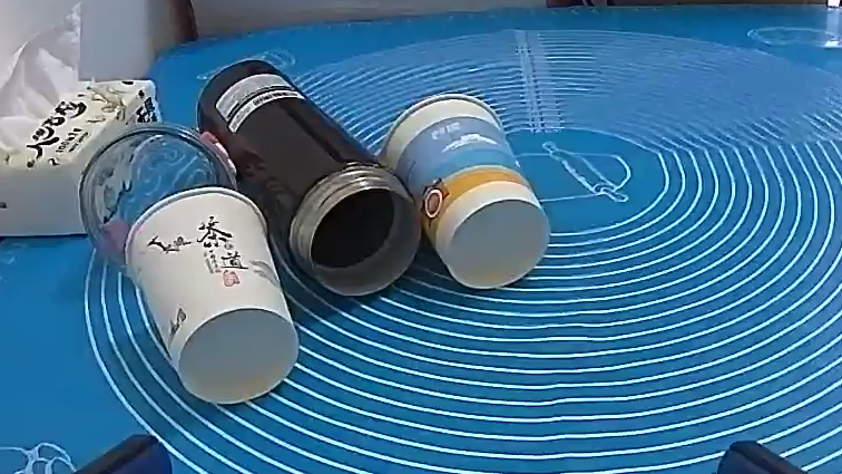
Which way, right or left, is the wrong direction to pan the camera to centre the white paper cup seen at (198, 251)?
Right
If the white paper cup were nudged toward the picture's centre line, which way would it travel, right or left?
Right
